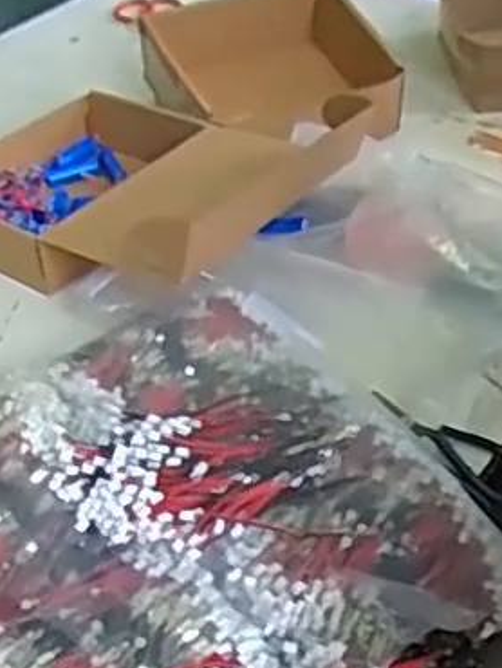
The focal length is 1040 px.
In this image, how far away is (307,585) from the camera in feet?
1.736

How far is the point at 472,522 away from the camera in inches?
23.55

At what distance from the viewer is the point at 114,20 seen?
4.480 feet

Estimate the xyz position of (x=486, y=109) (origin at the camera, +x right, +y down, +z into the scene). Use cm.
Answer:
(24.0, -22.8, 110.8)

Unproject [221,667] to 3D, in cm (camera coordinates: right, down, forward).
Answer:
(-1.4, 16.2, 49.3)

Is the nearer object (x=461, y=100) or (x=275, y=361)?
(x=275, y=361)

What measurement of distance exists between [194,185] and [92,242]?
0.107 m

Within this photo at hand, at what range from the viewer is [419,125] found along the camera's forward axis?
1.056 metres

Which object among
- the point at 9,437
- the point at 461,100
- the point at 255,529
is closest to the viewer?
the point at 255,529

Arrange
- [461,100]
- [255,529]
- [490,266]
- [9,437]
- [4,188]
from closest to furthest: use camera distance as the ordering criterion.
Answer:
[255,529] < [9,437] < [490,266] < [4,188] < [461,100]

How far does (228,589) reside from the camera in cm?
53.0

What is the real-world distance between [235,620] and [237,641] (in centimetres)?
1.4

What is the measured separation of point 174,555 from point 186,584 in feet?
0.062

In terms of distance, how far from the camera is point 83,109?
102.1 cm

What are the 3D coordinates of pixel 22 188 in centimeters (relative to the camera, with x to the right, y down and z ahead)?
(-19.1, -12.1, 87.9)

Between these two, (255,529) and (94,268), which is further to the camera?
(94,268)

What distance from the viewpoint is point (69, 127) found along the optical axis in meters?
1.011

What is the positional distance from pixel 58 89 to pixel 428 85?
432 millimetres

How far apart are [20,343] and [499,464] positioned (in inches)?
14.55

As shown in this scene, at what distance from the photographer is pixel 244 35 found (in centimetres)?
111.6

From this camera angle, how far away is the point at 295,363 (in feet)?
2.249

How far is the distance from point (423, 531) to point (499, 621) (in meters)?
0.068

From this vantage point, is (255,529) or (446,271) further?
(446,271)
